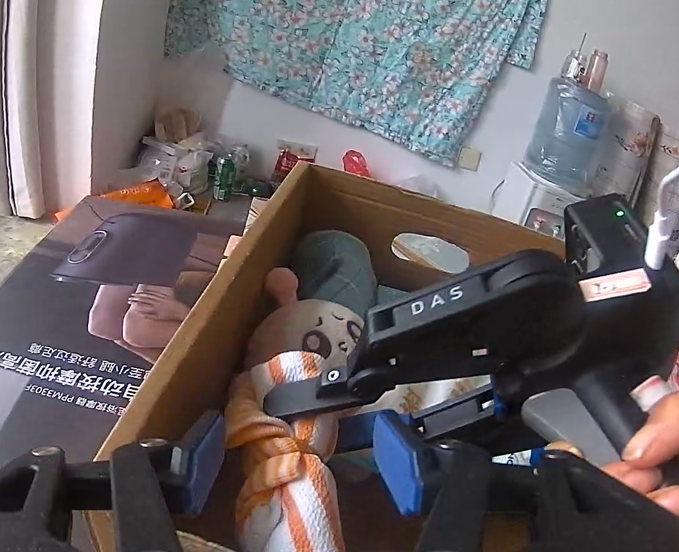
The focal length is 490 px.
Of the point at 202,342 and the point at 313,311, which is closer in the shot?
the point at 202,342

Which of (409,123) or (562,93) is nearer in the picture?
(562,93)

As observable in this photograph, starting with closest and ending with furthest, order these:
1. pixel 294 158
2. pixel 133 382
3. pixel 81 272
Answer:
pixel 133 382 → pixel 81 272 → pixel 294 158

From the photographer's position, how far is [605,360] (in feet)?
0.572

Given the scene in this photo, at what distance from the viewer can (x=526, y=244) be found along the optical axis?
464 millimetres

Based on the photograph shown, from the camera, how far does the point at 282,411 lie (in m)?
0.217

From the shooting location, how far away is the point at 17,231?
1286 mm

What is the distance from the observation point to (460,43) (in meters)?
1.708

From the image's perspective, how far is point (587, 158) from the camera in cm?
168.6

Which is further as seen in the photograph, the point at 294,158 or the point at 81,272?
the point at 294,158

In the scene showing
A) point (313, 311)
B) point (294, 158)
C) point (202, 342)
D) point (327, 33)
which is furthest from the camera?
point (294, 158)

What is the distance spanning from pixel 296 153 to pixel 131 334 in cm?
160.9

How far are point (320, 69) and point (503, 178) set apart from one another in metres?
0.863

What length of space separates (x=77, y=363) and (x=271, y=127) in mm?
1651

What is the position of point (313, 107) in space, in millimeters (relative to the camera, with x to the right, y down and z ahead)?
(-92, -657, 1843)

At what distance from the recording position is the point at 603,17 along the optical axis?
1588 millimetres

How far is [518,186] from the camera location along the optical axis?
183.5 centimetres

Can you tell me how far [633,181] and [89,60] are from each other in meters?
2.033

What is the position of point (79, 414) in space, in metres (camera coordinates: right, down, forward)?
(-0.210, 0.110, 0.348)

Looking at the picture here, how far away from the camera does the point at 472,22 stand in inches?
65.59

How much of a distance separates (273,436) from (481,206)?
1.971 meters

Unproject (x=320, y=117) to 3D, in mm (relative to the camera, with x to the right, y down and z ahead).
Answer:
(-68, -623, 1875)

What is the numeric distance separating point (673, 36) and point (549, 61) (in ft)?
2.129
